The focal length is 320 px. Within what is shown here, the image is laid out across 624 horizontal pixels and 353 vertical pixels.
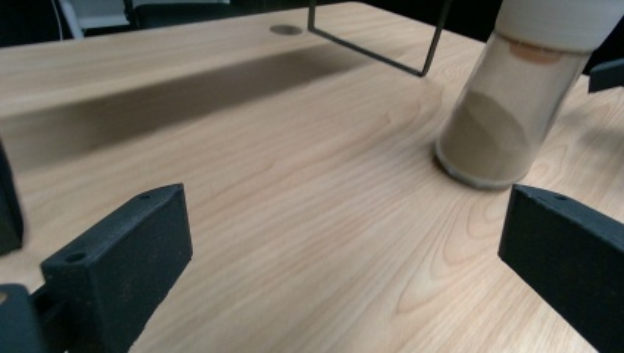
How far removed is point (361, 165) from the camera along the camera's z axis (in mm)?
241

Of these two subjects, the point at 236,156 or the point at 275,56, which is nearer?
the point at 236,156

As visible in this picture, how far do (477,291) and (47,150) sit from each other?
287 mm

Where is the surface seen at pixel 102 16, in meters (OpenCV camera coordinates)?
(-0.886, -0.676, 1.337)

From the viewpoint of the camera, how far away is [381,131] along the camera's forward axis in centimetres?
28.1

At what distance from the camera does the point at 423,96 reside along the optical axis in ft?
1.133

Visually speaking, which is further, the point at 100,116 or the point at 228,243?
the point at 100,116

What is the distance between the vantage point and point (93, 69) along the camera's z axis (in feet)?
1.048

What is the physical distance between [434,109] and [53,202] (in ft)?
1.046

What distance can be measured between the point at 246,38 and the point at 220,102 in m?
0.187

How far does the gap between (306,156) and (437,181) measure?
99 mm

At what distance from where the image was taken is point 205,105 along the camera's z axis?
0.943 ft

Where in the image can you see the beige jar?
(507, 111)

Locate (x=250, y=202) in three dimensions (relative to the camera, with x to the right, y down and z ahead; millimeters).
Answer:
(-39, 16, 202)

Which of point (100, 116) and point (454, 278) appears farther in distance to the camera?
point (100, 116)

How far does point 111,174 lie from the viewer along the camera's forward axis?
208 millimetres

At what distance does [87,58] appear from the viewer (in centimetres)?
34.0

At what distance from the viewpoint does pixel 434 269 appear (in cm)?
17.6
